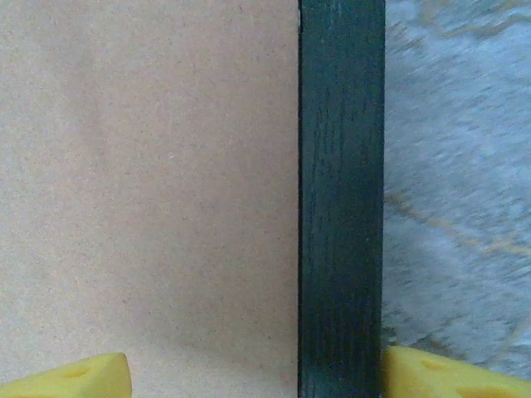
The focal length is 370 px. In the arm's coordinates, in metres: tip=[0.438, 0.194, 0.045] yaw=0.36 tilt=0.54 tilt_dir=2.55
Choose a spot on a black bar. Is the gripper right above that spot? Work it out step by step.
Black bar: at (341, 35)
Spot straight below the gripper: (279, 338)
Offset right in the picture ≈ 0.023 m
Offset up in the picture ≈ 0.081 m
Picture right, in the arm's axes = (cos(yaw), sin(yaw)) = (cos(0.36), sin(0.36)) = (0.936, 0.352)
Picture up, in the arm's axes = (-sin(yaw), cos(yaw)) = (-0.352, 0.936)
Move = offset right · picture right + offset up · picture up = 0.023 · (0.936, 0.352) + 0.081 · (-0.352, 0.936) = (-0.007, 0.084) m
New position = tip + move = (0.438, 0.194) + (-0.007, 0.084) = (0.431, 0.278) m
Length of the move = √((-0.007)² + 0.084²) = 0.084 m
Lined up (within 0.02 m)? 0.084 ≥ 0.02, so no
